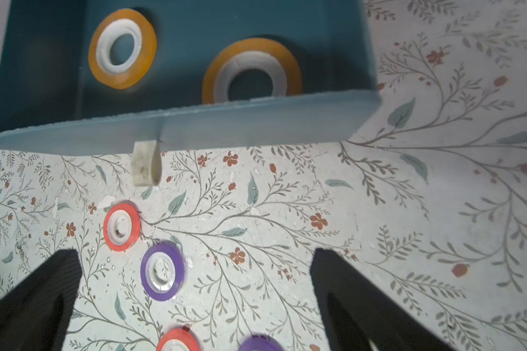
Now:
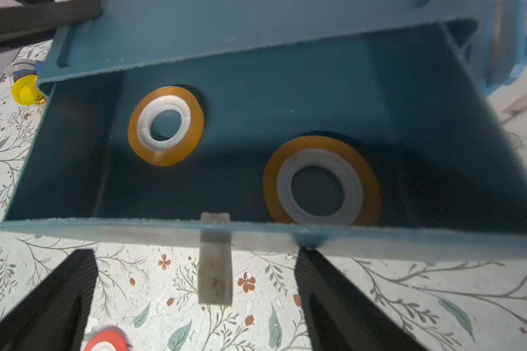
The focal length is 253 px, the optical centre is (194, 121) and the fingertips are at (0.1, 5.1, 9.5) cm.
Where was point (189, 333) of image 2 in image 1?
[184, 199]
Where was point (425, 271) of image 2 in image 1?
[393, 133]
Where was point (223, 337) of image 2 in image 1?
[210, 200]
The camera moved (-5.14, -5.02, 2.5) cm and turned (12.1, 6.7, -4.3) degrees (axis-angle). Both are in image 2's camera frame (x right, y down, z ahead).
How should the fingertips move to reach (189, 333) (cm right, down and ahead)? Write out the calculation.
Same point in image 1: (184, 199)
Lens distortion: small, but non-square pixels can throw off triangulation
Depth ≈ 25.7 cm
Right of the camera ≈ -0.5 cm
Down from the camera ≈ 20.1 cm
From the fingertips = (right, down, depth) − fingertips = (-0.5, 20.1, 25.7) − (0.1, 5.1, 9.5) = (-0.6, 15.0, 16.2) cm
Between the fingers? no
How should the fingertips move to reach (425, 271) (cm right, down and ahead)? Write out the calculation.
Same point in image 1: (393, 133)
Lens distortion: small
Corrected for the turn = (393, 133) rotated by (-12.1, -6.7, 4.3) degrees = (352, 198)
Parallax in x = 352 − 425 = -73 px
Pixels from centre = 352 − 194 = 158 px
Depth = (focal length × move right − pixels from centre × move ahead) / parallax = (253 × (-5.14) − 158 × 2.5) / (-73) = (-1300.42 − 395) / (-73) = -1695.42 / (-73) = 23.2 cm
Right of the camera ≈ 21.2 cm
Down from the camera ≈ 12.8 cm
From the fingertips = (right, down, depth) − fingertips = (21.2, 12.8, 23.2) − (0.1, 5.1, 9.5) = (21.1, 7.7, 13.7) cm
Between the fingers? no
